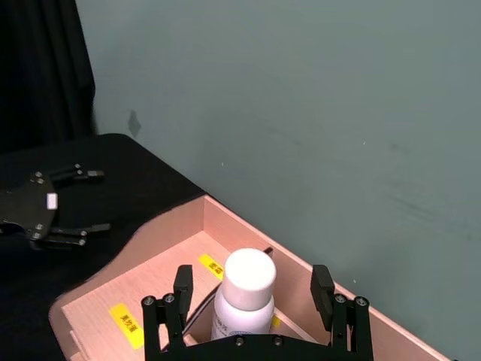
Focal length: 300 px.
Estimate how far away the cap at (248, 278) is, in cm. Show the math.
Actual size ~ 4.0 cm
Endpoints: (242, 309), (254, 249)
Size in the image = sqrt((254 - 242)**2 + (309 - 249)**2) = 61 px
Distance = focal length * actual size / size in the image = 300 * 4.0 / 61 = 19.7 cm
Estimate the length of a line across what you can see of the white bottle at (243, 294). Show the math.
Actual size ~ 4.0 cm
Endpoints: (216, 292), (272, 297)
Size in the image = sqrt((272 - 216)**2 + (297 - 292)**2) = 56 px
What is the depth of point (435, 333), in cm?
36.1
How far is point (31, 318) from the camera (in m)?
0.345
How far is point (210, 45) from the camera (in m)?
0.480
